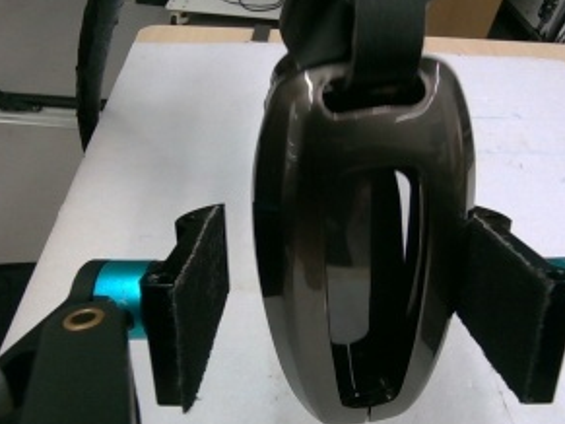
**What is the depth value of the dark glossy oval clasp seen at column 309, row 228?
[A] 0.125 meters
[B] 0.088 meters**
[B]

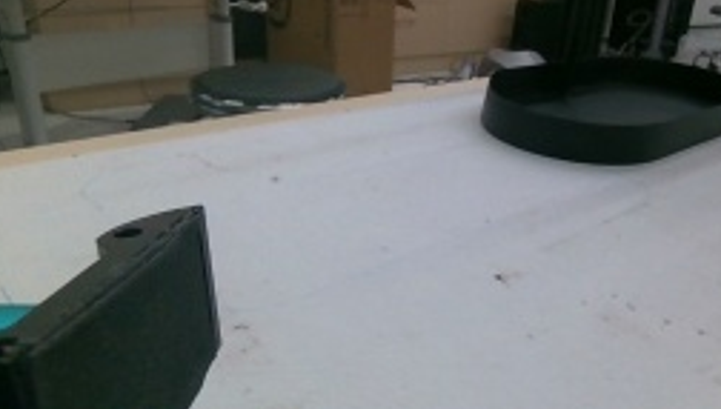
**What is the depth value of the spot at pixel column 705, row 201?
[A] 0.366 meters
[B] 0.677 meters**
[A]

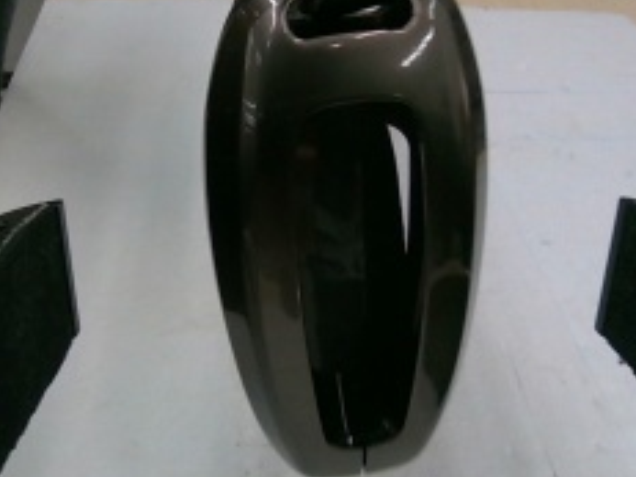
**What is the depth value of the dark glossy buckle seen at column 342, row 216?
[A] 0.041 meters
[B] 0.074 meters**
[B]

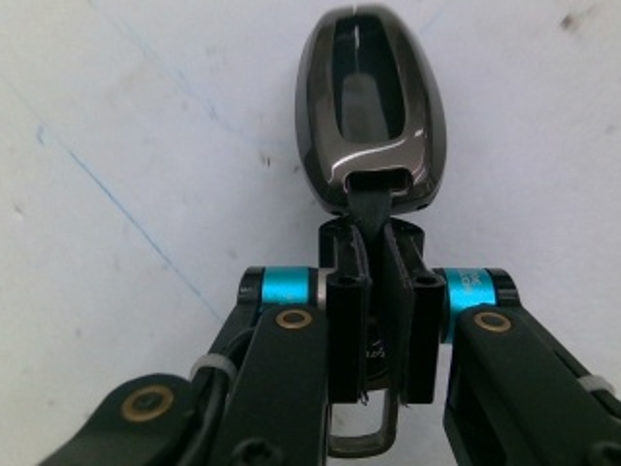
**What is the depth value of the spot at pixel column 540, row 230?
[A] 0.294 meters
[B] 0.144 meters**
[B]

